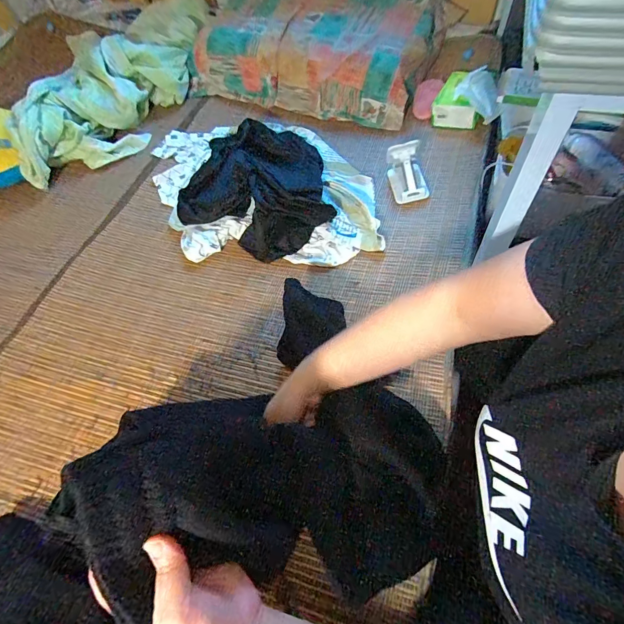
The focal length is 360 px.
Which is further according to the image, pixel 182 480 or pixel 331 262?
pixel 331 262

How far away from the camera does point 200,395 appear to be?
58.4cm

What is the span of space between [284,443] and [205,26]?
45.39 inches

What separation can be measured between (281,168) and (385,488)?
601mm

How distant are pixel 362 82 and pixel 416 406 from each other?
2.338ft

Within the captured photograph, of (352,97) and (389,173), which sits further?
(352,97)

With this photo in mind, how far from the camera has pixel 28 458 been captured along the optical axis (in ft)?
1.807

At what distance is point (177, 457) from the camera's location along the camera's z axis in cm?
46.3

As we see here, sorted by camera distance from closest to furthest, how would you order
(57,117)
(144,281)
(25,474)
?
(25,474) < (144,281) < (57,117)

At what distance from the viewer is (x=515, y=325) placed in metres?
0.337

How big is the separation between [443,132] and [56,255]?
872mm

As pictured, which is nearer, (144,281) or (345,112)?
(144,281)

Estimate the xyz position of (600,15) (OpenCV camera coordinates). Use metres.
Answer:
(0.188, -0.193, 0.226)

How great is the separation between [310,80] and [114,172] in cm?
52.1

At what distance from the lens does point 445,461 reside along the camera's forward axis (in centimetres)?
48.7

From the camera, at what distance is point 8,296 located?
709 mm

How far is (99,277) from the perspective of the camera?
27.94 inches

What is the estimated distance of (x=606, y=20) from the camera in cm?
22.7

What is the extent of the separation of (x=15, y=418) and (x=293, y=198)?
0.577 m

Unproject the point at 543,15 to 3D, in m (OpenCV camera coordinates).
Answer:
(0.160, -0.205, 0.240)

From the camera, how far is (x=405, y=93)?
791 mm

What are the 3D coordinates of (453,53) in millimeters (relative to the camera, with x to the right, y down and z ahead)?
(378, -688, 934)

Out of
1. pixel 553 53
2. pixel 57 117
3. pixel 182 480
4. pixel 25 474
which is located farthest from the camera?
pixel 57 117
